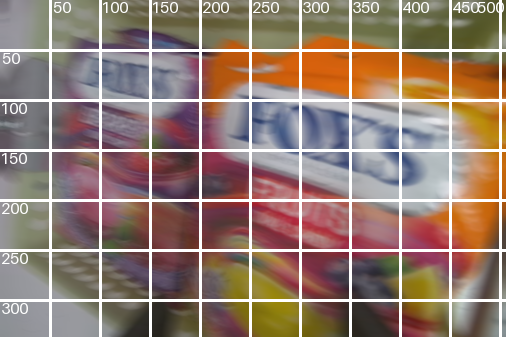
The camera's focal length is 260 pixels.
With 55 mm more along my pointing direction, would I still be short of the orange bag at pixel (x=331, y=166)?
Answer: No
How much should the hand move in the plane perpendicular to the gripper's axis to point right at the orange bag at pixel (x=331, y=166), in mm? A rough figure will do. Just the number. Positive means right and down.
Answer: 34, -39
